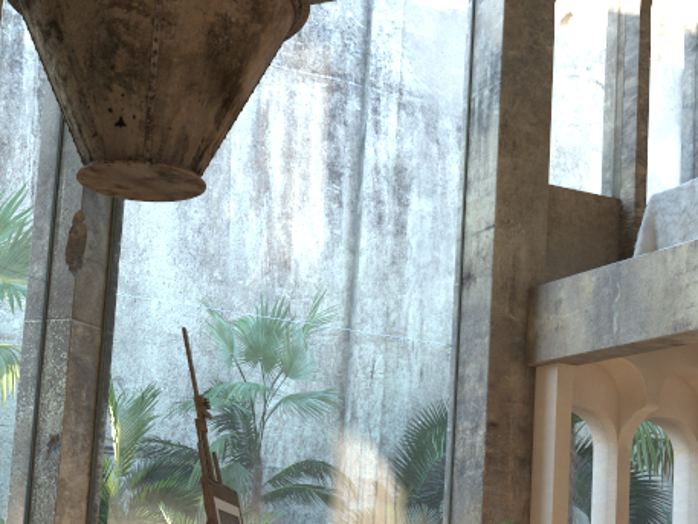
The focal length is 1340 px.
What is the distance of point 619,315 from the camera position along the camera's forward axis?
11.2 metres

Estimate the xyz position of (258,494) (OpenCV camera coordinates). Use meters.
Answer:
(-3.18, 8.24, 47.09)

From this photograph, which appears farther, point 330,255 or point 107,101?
point 330,255

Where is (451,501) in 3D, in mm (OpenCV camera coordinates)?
(934, 2192, 12247)

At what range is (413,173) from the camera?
57762 mm

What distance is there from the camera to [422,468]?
53171mm

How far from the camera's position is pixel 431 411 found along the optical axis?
5335 cm

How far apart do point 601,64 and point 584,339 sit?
169ft

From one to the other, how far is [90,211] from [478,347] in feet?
12.3

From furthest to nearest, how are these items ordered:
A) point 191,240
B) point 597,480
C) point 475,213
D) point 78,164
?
point 191,240
point 597,480
point 475,213
point 78,164

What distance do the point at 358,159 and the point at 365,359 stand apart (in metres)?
8.34

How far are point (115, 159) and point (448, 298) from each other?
165 ft

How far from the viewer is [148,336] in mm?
50820

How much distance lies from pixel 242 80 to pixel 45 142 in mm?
33450

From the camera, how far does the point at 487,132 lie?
12.8 meters

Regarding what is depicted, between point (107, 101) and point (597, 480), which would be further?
point (597, 480)

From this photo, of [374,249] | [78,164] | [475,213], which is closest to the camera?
[78,164]

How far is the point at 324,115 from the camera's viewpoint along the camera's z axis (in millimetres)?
55524

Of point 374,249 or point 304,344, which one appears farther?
point 374,249

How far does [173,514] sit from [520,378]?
1406 inches

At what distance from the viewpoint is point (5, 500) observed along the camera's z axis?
151 feet

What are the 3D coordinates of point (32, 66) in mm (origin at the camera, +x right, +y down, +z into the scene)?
(-11278, -6951, 47954)

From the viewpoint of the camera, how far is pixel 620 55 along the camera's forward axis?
13.7m
